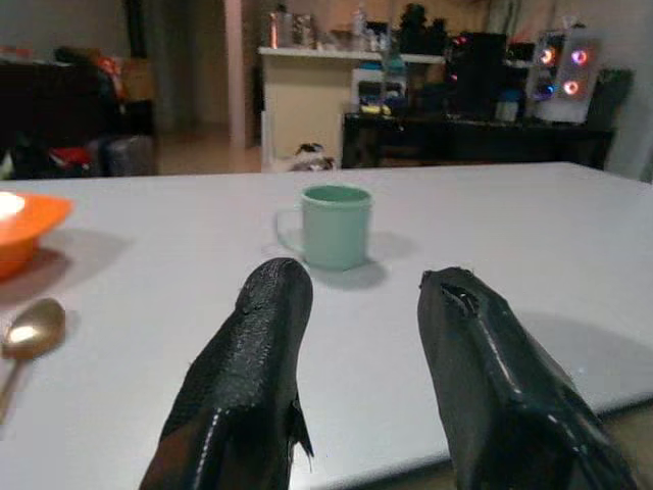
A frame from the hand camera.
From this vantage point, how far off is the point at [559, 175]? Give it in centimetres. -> approx. 94.4 centimetres
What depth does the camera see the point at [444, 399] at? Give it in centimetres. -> approx. 8.2 centimetres
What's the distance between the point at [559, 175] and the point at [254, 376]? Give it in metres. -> approx. 1.050 metres
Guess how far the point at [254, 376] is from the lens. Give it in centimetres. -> approx. 6.0 centimetres
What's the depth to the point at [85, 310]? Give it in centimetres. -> approx. 36.2 centimetres
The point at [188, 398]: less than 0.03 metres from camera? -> nope
